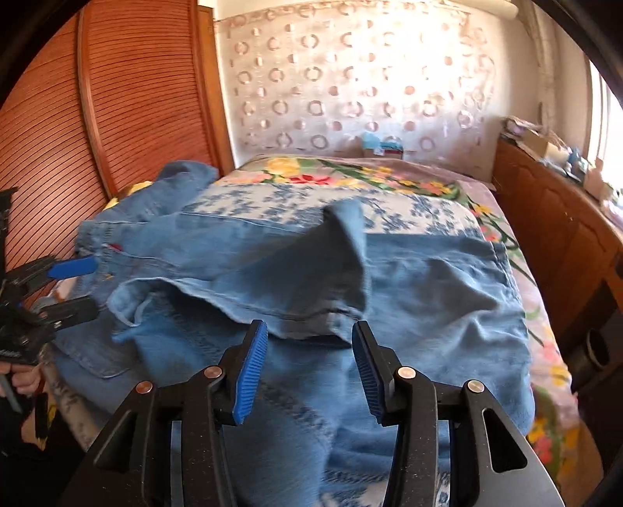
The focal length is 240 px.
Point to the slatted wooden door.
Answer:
[97, 117]

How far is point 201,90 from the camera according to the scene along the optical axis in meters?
0.959

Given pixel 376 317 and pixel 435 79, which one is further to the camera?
pixel 435 79

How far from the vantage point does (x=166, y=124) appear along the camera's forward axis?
0.844 meters

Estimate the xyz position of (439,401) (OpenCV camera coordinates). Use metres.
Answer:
(0.041, 0.042, 0.061)

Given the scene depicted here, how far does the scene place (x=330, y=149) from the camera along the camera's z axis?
75.58 inches

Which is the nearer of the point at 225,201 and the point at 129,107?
the point at 225,201

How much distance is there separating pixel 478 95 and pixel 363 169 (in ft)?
4.276

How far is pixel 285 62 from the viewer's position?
146.5 cm

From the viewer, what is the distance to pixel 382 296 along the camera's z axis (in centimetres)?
21.3

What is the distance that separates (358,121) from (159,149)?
4.961ft

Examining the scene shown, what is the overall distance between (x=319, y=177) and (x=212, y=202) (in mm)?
814

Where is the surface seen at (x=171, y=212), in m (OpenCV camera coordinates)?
(-0.233, -0.093, 0.362)

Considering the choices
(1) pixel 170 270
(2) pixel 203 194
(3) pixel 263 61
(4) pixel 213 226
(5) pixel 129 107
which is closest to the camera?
(1) pixel 170 270

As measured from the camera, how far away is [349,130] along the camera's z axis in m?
1.772

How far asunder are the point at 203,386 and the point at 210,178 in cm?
44.2

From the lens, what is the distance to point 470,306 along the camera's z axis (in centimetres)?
18.7

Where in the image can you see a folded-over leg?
[339,265]

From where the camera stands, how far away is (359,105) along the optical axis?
5.294ft
